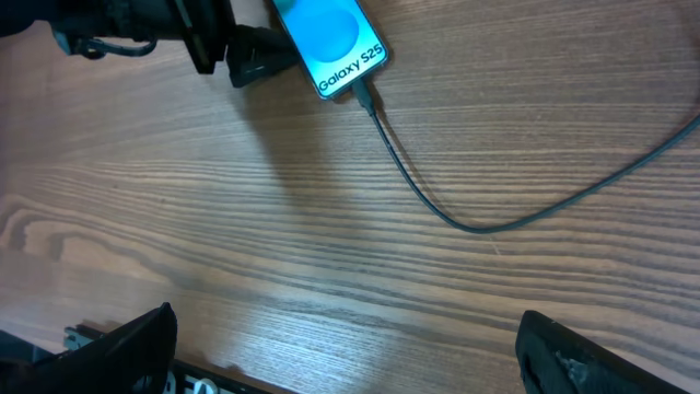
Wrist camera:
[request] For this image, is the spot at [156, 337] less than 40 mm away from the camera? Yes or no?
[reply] no
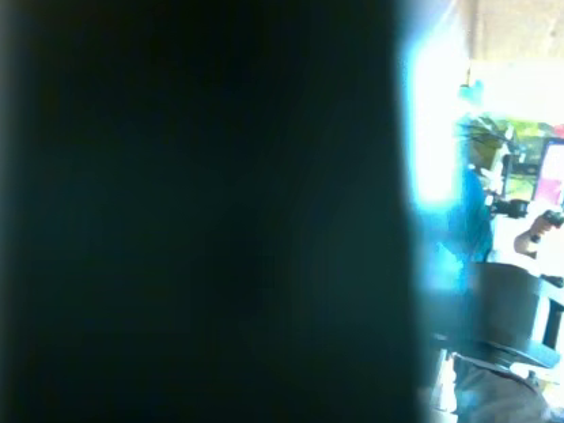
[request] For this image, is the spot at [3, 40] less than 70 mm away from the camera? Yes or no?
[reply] no
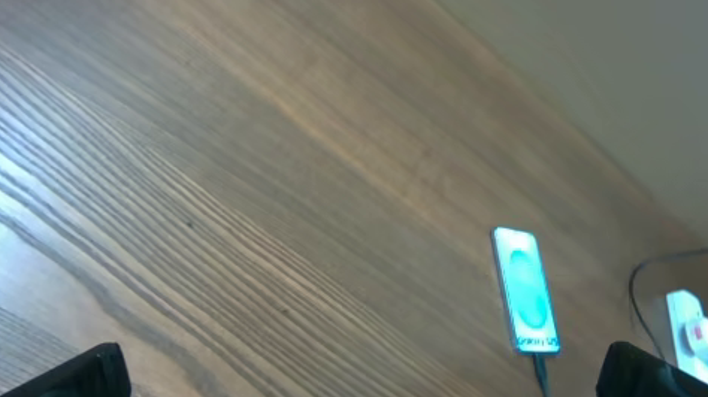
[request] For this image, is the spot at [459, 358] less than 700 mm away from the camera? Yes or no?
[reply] yes
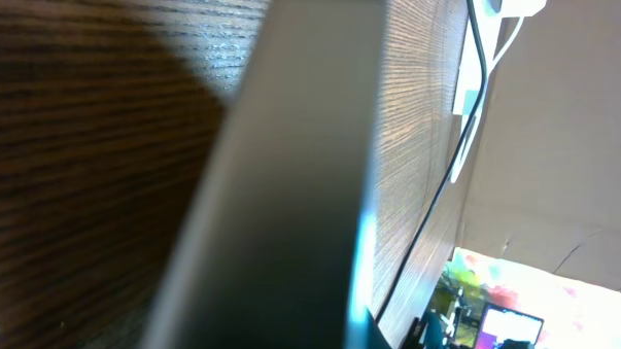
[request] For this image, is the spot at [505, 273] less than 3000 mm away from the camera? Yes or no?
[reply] yes
